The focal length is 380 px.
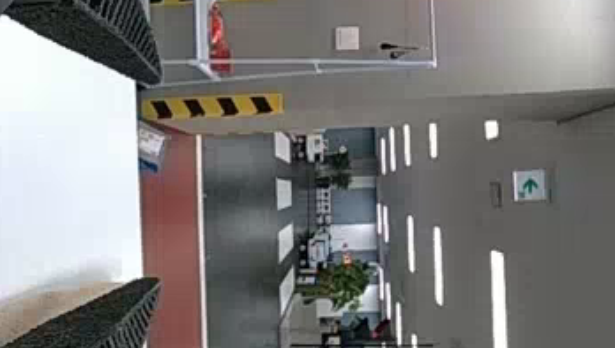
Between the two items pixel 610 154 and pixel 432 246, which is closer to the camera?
pixel 610 154

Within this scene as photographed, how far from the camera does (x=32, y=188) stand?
14.34 inches

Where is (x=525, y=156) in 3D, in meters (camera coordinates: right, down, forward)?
(1.881, -0.152, 3.255)

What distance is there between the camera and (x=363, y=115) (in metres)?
2.375

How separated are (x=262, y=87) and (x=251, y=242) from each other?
2989mm

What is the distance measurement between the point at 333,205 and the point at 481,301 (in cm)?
526.6

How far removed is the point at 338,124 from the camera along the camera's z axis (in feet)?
8.604

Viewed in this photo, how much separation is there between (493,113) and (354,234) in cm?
712.2

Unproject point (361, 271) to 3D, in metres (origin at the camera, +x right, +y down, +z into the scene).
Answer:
(1.221, 2.198, 8.600)

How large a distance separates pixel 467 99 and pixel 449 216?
385.0cm

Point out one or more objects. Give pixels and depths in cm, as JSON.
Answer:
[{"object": "plant", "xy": [340, 283], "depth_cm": 847.6}]

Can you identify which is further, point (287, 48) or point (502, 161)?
point (502, 161)

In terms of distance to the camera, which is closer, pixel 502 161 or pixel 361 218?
pixel 502 161

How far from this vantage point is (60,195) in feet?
1.311

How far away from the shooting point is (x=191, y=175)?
2955mm

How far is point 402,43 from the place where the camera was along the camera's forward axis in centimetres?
203.3

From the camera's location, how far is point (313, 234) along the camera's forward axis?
9.350m

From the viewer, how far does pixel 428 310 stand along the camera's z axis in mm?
6990
